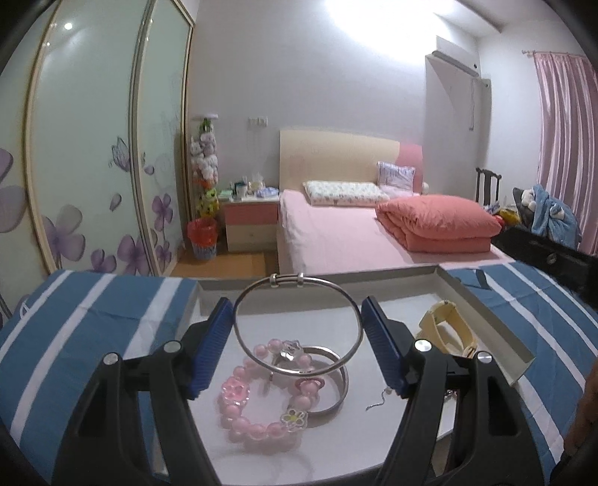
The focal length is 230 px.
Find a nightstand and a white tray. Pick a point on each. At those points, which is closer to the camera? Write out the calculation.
Nightstand: pixel (250, 218), depth ≈ 181.0 cm
White tray: pixel (368, 431), depth ≈ 12.1 cm
Compare the depths: 12.1 < 181.0
Closer to the camera: white tray
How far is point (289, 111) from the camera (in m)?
1.814
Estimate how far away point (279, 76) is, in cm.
166.3
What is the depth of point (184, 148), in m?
1.742
